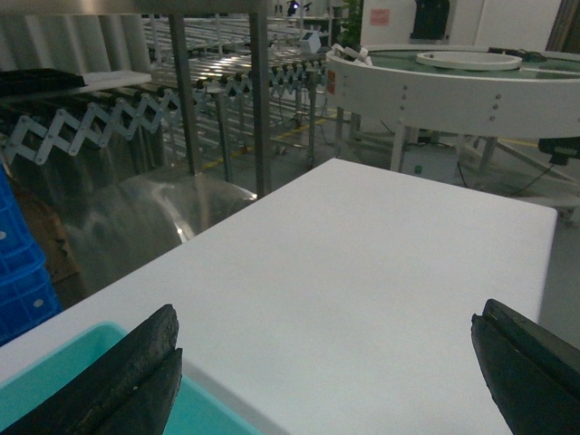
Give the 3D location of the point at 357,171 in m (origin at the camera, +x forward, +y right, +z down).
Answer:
(0.850, 0.136, -0.131)

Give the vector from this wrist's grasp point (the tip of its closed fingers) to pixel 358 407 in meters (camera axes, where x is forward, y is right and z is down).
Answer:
(0.248, 0.048, 0.148)

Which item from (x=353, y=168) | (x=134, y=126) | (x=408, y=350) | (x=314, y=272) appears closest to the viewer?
(x=408, y=350)

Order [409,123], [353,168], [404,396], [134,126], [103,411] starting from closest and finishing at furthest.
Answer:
[103,411] < [404,396] < [353,168] < [134,126] < [409,123]

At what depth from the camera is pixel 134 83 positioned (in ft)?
5.298

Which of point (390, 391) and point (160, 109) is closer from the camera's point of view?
point (390, 391)

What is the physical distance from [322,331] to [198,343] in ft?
0.467

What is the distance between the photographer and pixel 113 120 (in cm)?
141.1

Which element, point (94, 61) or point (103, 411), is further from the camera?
point (94, 61)

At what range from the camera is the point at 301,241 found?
1.969 feet

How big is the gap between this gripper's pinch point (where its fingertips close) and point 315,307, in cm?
37.4

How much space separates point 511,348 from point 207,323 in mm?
398

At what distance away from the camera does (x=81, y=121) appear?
1329mm

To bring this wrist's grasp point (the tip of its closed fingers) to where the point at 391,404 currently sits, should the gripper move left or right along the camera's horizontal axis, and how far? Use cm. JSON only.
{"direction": "right", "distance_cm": 8.0}

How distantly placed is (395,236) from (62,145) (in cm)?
124.1

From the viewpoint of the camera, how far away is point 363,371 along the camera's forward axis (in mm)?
384

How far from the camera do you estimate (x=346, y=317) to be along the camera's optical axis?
45.1cm

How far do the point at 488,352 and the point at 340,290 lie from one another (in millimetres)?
400

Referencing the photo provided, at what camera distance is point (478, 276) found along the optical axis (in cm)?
51.9

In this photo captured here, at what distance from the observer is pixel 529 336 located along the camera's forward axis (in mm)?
82

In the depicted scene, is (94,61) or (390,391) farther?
(94,61)

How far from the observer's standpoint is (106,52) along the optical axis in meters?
1.932

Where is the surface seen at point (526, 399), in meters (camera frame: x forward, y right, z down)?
(0.084, 0.053, 0.039)

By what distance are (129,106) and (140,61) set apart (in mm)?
805

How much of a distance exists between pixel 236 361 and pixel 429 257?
1.076 feet

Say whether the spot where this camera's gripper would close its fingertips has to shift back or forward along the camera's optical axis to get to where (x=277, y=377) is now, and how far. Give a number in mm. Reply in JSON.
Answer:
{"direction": "forward", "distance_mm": 277}

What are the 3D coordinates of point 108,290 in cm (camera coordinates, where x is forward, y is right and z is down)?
(49.2, -25.6, 8.4)
